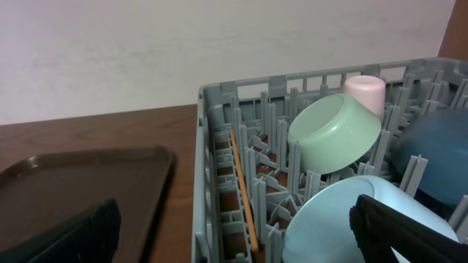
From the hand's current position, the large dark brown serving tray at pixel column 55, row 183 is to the left.
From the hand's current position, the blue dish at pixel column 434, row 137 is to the right.
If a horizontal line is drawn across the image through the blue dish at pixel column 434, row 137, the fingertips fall below it.
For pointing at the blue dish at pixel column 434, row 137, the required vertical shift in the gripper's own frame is down.
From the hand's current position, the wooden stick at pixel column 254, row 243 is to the right.
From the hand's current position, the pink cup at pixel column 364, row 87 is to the right.
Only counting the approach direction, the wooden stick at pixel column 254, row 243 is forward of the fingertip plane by 4.2 inches.
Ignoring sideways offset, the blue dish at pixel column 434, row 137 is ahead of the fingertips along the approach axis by 5.9 inches.
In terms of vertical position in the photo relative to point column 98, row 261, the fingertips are further up.
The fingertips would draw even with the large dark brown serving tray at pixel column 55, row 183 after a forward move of 10.1 inches.
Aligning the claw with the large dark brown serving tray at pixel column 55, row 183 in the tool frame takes 12.0 inches to the left and 7.1 inches down.
